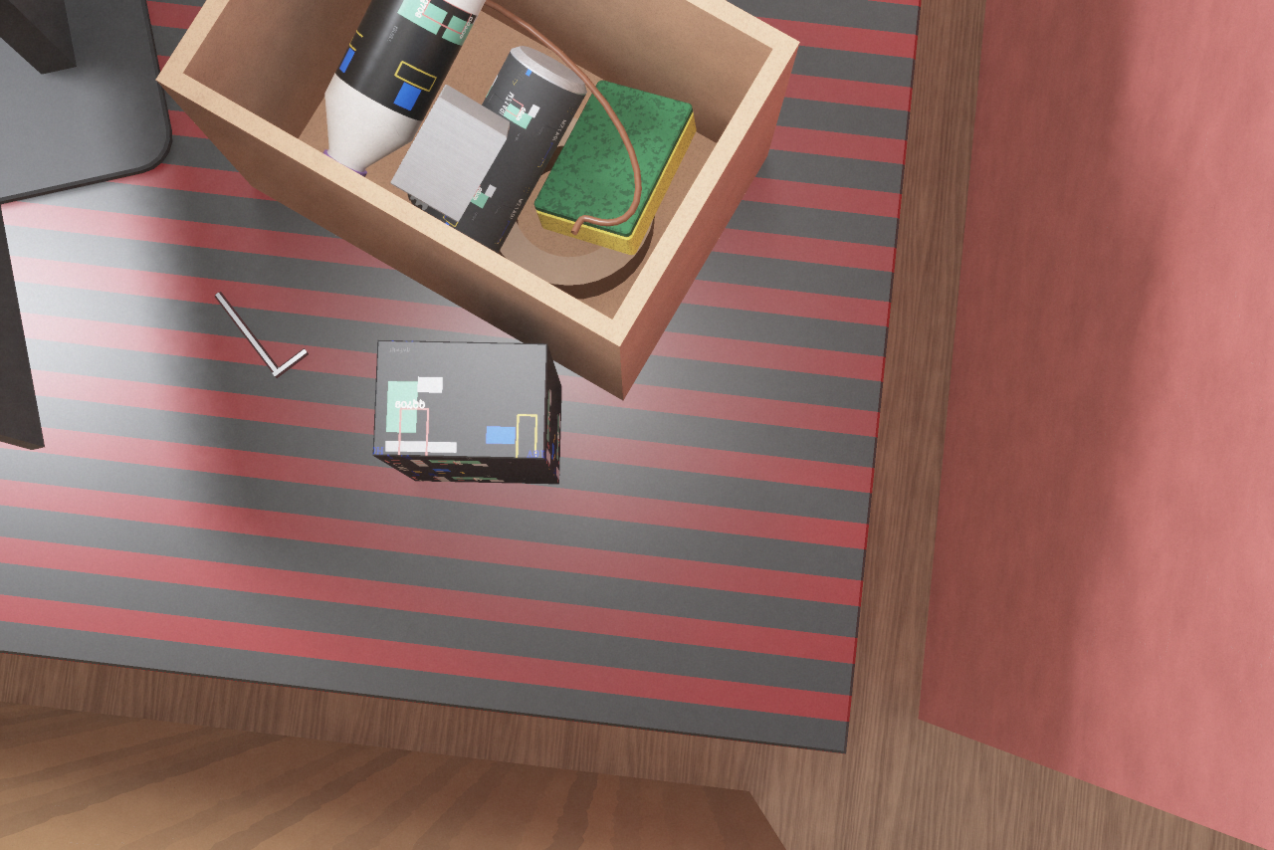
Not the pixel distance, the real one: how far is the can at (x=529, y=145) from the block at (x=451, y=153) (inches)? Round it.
Approx. 3 inches

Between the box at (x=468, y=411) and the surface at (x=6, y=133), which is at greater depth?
The surface at (x=6, y=133)

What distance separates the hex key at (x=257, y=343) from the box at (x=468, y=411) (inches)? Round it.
Approx. 10 inches

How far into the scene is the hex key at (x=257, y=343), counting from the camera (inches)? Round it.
Approx. 42 inches

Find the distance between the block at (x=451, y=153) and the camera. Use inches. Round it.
Approx. 36 inches

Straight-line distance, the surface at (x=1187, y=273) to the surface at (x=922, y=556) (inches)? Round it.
Approx. 35 inches

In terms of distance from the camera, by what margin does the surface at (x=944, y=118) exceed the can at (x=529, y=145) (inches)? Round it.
Approx. 41 inches

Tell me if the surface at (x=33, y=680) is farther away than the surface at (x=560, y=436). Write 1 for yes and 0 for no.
1

